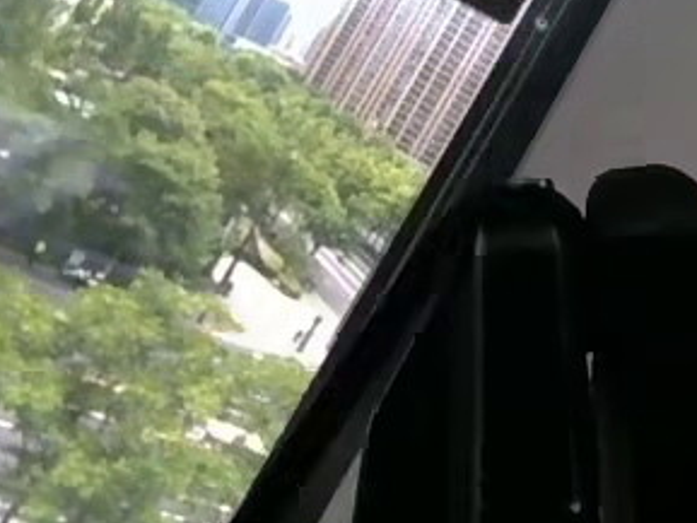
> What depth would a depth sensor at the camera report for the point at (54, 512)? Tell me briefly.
Roughly 96.4 centimeters from the viewpoint.
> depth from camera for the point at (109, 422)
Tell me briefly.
Around 94.4 centimeters.
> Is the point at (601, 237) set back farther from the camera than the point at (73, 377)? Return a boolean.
False
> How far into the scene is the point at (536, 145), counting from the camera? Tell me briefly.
It's 65.1 centimeters away.
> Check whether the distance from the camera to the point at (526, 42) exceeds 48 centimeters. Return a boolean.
True
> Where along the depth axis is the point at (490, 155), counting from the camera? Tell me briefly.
About 63.7 centimeters from the camera.
